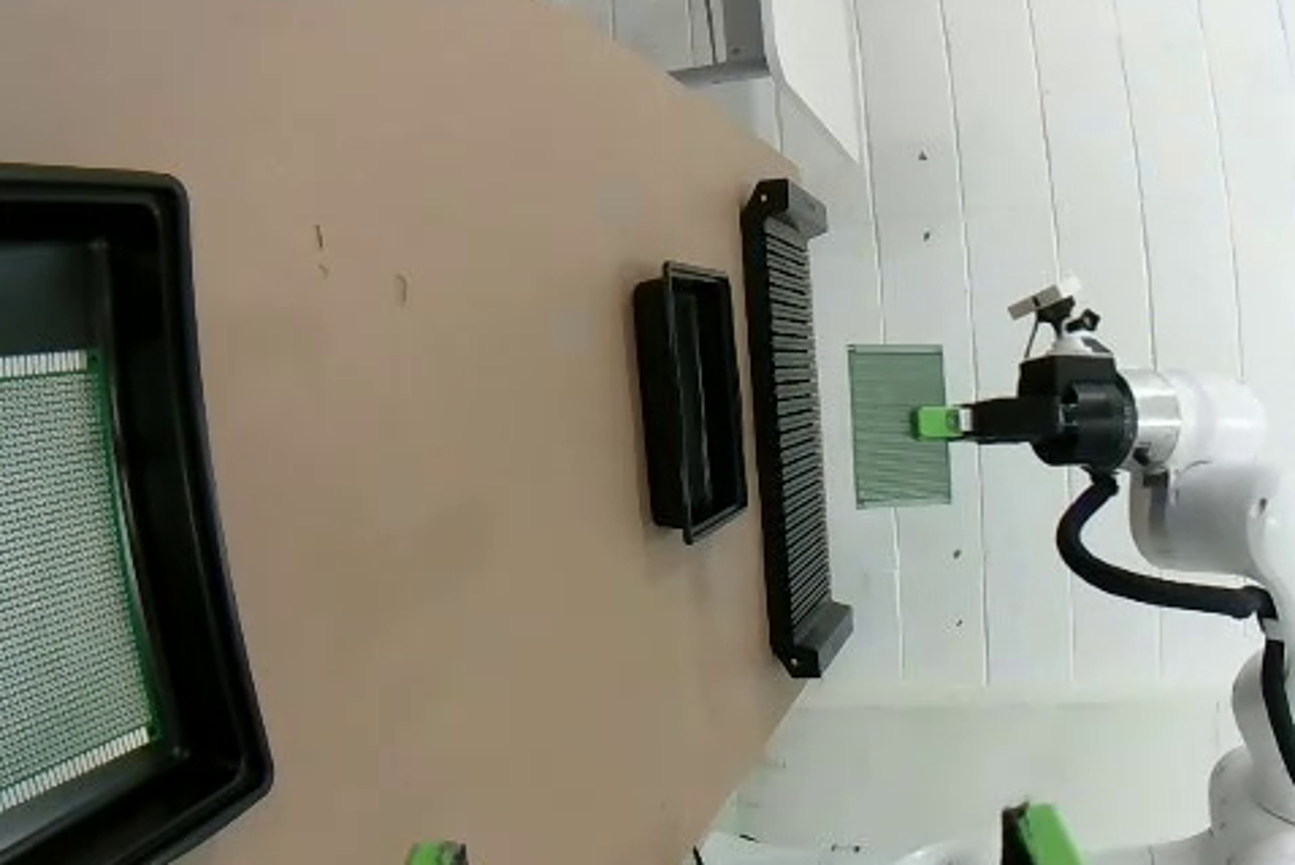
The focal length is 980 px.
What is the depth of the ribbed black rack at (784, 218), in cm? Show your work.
Actual size ~ 47.6 cm
Edge pixels: (780, 179), (813, 677)
Size in pixels = sqrt((813 - 780)**2 + (677 - 179)**2) = 499 px
Depth = focal length * actual size / size in pixels = 980 * 47.6 / 499 = 93.5 cm
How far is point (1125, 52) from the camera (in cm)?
179.5
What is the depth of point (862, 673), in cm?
219.3
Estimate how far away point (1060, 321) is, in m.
0.743
